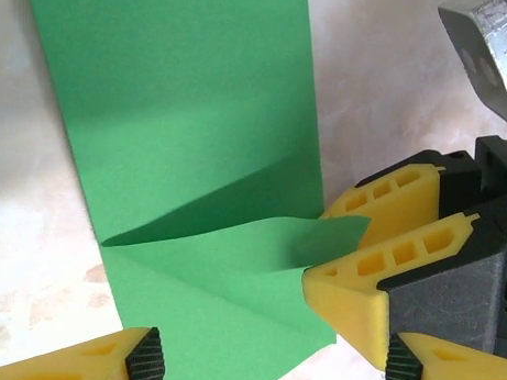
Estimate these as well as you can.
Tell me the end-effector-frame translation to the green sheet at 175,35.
Estimate: 3.4 cm left, 5.6 cm up and 8.6 cm forward.
